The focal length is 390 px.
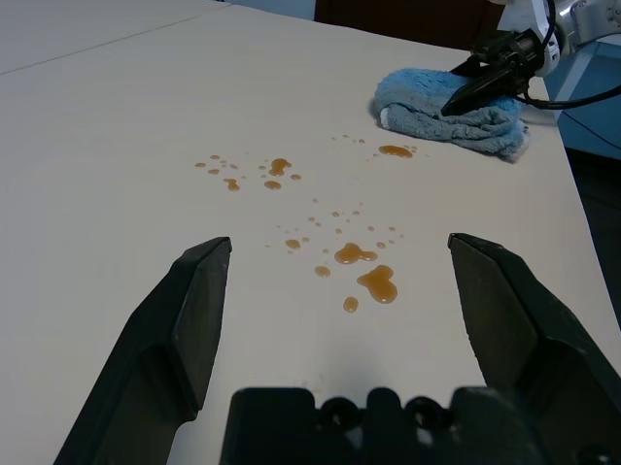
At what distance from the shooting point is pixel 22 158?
282mm

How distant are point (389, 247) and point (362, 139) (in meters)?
0.163

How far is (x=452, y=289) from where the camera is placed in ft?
0.768

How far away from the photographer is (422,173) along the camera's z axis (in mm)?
344

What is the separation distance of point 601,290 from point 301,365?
204 mm

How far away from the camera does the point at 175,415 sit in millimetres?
84

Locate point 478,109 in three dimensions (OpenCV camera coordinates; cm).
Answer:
(17.4, -12.8, 39.7)

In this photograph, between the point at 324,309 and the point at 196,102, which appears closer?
the point at 324,309

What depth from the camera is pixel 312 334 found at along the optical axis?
19.7cm

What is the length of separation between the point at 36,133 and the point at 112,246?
16.3cm

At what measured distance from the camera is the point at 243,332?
0.634 ft

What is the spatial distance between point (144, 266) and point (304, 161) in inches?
6.65

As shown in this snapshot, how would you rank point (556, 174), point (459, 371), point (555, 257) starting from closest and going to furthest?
1. point (459, 371)
2. point (555, 257)
3. point (556, 174)

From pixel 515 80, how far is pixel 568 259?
221 mm

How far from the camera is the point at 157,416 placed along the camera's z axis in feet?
0.254

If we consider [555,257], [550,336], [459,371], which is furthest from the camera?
[555,257]

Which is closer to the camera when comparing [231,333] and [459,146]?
[231,333]

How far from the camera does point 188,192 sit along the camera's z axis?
0.280 metres

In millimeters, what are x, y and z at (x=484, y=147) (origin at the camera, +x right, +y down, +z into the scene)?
(175, -86, 385)

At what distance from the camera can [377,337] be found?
0.201 metres

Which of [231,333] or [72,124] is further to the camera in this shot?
[72,124]

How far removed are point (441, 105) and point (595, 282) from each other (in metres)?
0.228

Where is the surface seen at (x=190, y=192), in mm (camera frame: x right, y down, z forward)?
(-87, -29, 280)
